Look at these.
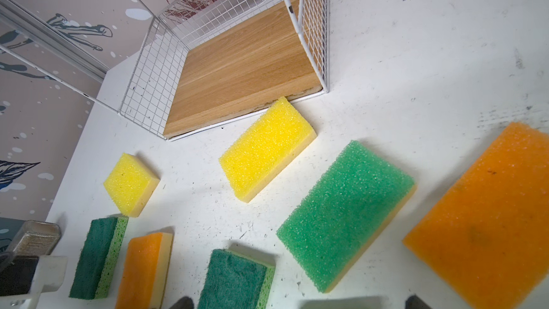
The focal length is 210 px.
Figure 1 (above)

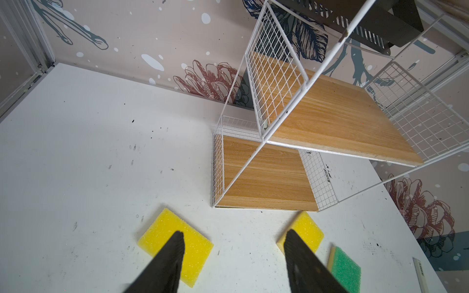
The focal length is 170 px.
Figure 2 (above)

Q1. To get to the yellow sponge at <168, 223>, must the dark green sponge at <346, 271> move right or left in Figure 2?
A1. left

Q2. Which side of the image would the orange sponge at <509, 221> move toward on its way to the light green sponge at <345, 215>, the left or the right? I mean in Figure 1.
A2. left

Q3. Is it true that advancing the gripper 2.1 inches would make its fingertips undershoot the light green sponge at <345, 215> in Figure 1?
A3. yes

